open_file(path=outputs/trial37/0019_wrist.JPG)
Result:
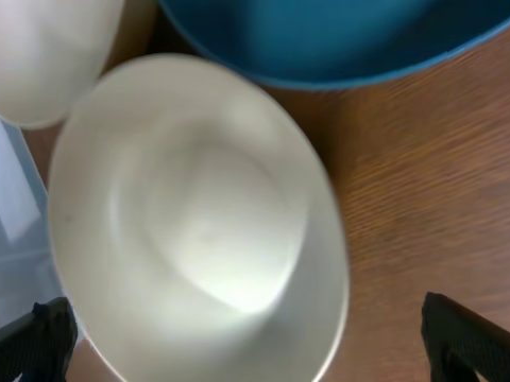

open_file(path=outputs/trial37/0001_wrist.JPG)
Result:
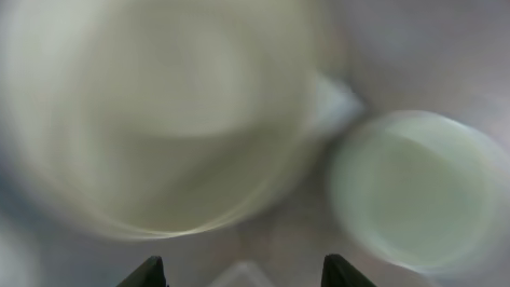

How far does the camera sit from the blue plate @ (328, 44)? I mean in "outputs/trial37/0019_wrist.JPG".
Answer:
177 mm
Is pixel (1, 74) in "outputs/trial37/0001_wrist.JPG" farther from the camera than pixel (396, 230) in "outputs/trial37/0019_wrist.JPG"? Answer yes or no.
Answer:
yes
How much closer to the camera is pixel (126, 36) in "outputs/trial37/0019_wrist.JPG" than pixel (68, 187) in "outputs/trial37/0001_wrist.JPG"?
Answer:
52 mm
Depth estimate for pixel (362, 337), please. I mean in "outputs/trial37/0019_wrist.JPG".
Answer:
191 mm
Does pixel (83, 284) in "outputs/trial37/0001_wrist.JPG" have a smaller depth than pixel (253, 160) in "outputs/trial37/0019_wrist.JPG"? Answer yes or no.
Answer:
no
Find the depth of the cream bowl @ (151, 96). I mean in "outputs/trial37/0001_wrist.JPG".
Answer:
263 mm
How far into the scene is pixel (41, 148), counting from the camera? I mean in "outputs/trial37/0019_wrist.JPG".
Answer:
301 mm
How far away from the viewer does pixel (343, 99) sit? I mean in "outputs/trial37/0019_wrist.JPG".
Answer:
179 mm
